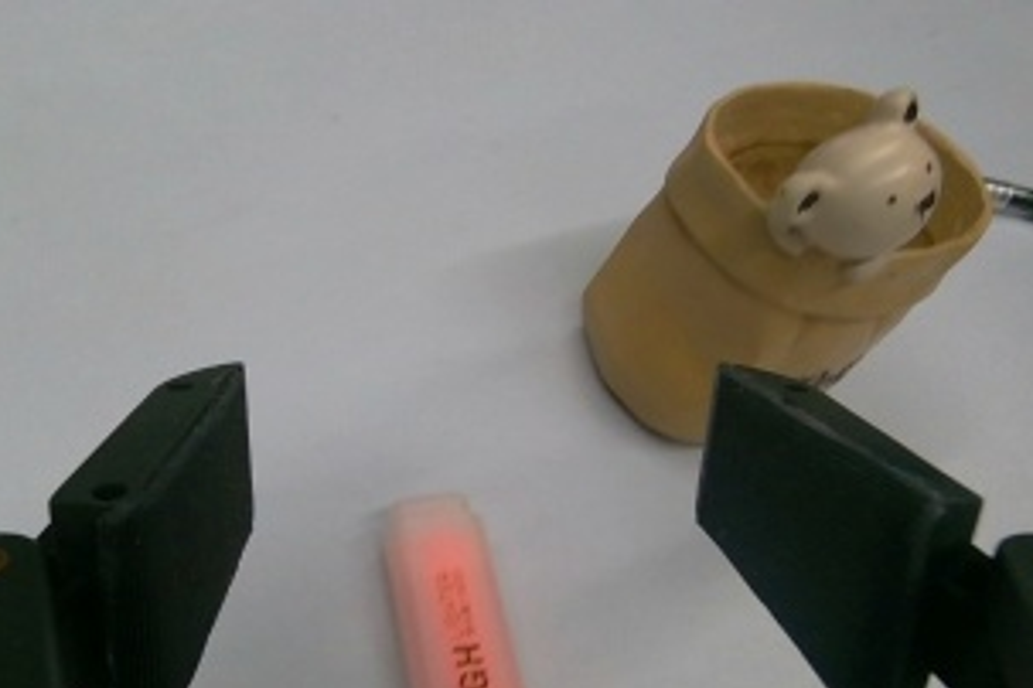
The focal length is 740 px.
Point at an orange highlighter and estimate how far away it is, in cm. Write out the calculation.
Position in the image: (468, 672)
Edge pixels: (407, 671), (514, 652)
Span in pixels = √((514 − 407)² + (671 − 652)²) = 109 px
Actual span ≈ 2.5 cm
Depth = focal length × actual span ÷ span in pixels = 740 × 2.5 ÷ 109 = 17.0 cm
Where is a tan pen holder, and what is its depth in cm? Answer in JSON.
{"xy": [761, 284], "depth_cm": 17.3}
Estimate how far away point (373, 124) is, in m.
0.289
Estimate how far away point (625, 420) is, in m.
0.226
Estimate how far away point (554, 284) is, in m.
0.254
